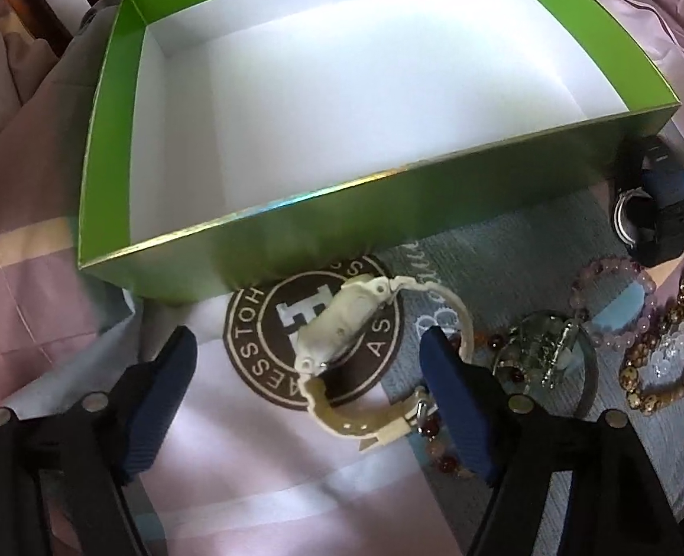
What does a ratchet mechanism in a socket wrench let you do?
Turn a fastener without repositioning the wrench

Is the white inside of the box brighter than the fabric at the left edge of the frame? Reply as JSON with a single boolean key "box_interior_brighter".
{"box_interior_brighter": true}

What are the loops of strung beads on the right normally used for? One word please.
Adornment

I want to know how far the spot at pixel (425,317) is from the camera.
16 cm

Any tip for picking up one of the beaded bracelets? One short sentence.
Grip it gently and lift slowly so the string doesn't snag or snap.

